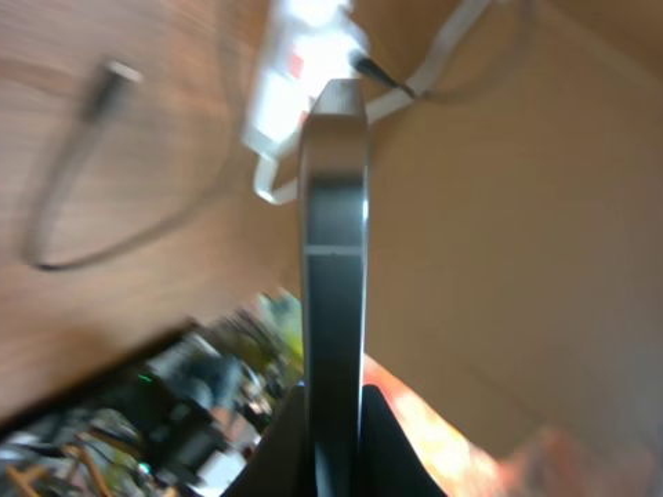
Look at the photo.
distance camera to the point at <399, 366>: 1002 mm.
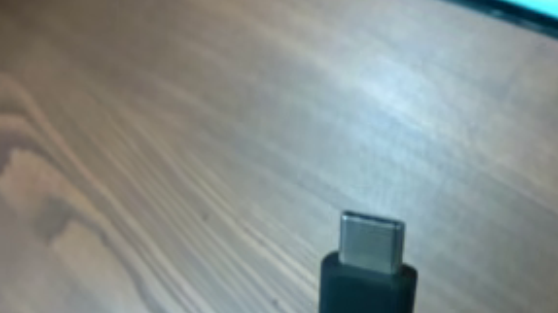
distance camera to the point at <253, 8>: 605 mm.
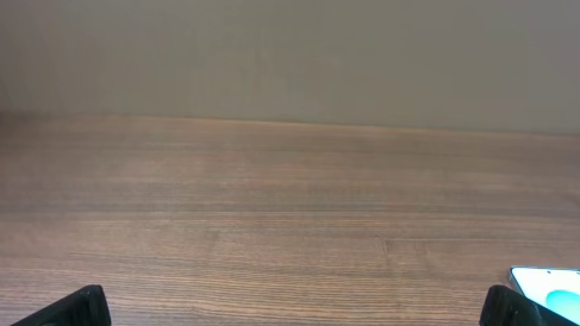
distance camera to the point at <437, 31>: 560 mm.
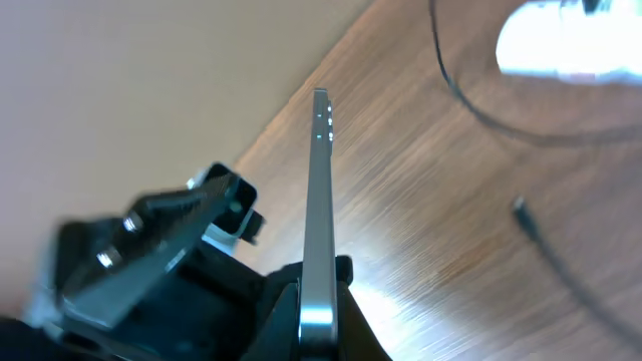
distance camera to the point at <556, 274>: 296 mm.
